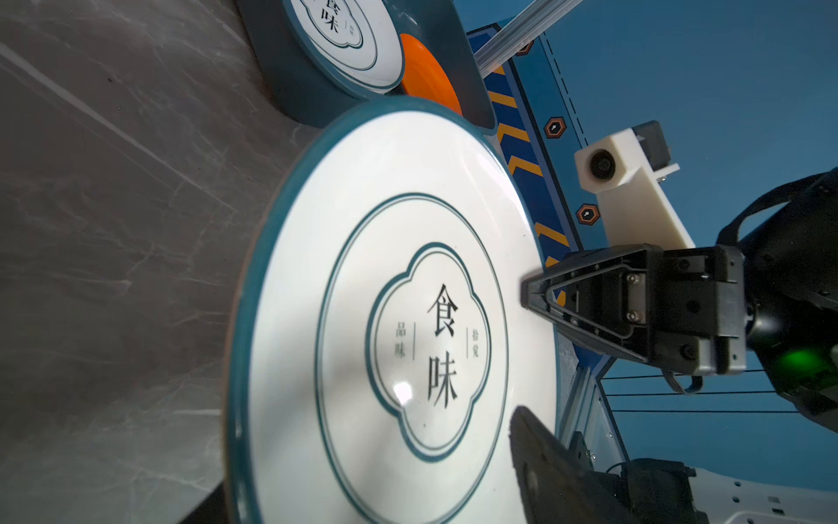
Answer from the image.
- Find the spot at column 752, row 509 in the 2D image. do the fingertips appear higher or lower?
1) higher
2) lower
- 1) higher
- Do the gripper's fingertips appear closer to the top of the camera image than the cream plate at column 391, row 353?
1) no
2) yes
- 1) no
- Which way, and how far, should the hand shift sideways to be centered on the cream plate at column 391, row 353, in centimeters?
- left: 0.5 cm
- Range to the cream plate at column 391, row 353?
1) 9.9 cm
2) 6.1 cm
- 1) 9.9 cm
